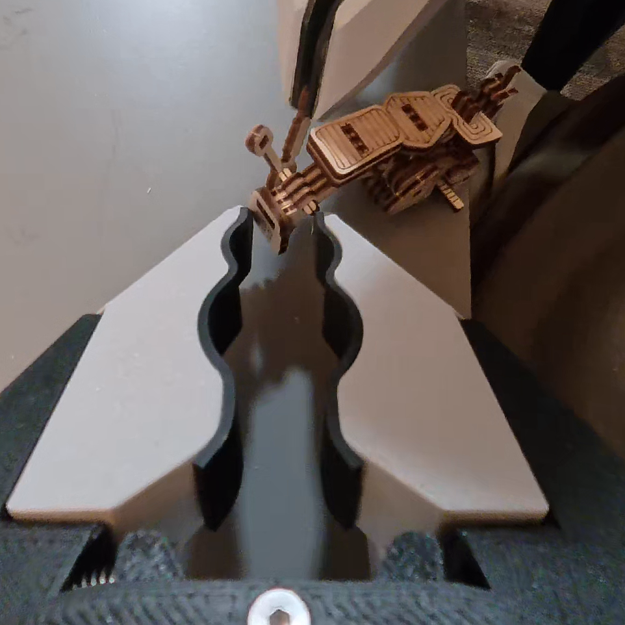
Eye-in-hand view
Input: Quick one: depth of the surface at (503, 613)? Use millimeters. Use a full sentence.
Output: The distance between the lens and the surface at (503, 613) is 55 millimeters.
Input: What's the spatial distance between the surface at (459, 1) and the surface at (488, 408)? Use millimeters. Use a full sentence.
Output: Measured point to point, the surface at (459, 1) and the surface at (488, 408) are 194 millimeters apart.
Input: What distance separates the surface at (180, 357) from the camera? Use millimeters. Use a full sentence.
Output: The surface at (180, 357) is at a depth of 86 millimeters.
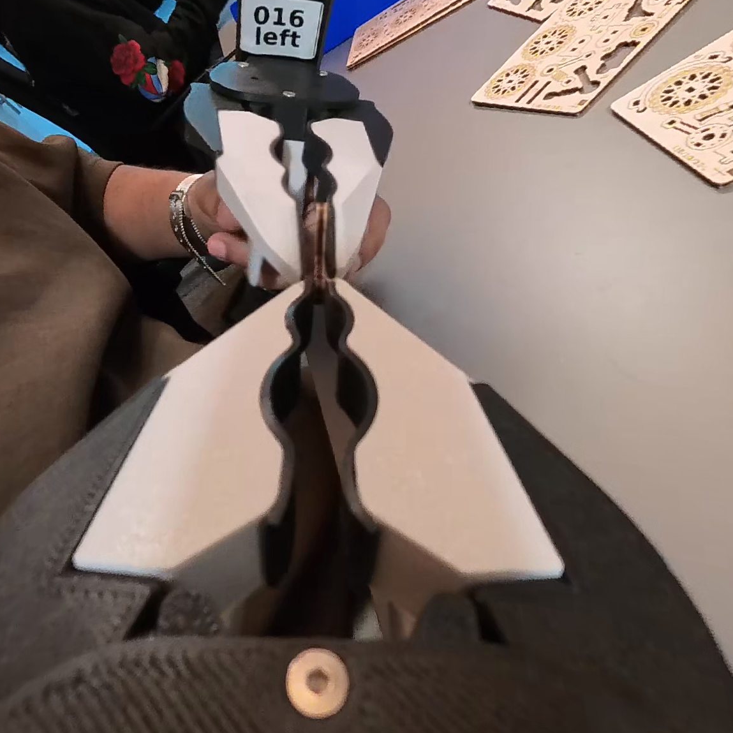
Input: Quick one: depth of the surface at (434, 362)? Use millimeters. Use a full sentence.
Output: The distance between the lens and the surface at (434, 362) is 102 millimeters.
Input: What's the spatial distance between the surface at (716, 162) and the surface at (214, 554)? Use millimeters. Use a full sentence.
Output: Measured point to point, the surface at (716, 162) and the surface at (214, 554) are 255 millimeters apart.
Input: What distance separates the surface at (106, 225) from the camera? Use millimeters. Use a full sentence.
Output: The surface at (106, 225) is at a depth of 403 millimeters.
